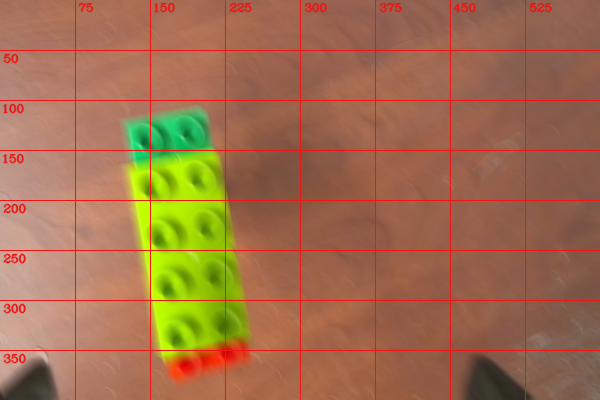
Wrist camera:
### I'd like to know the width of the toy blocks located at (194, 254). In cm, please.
3.1

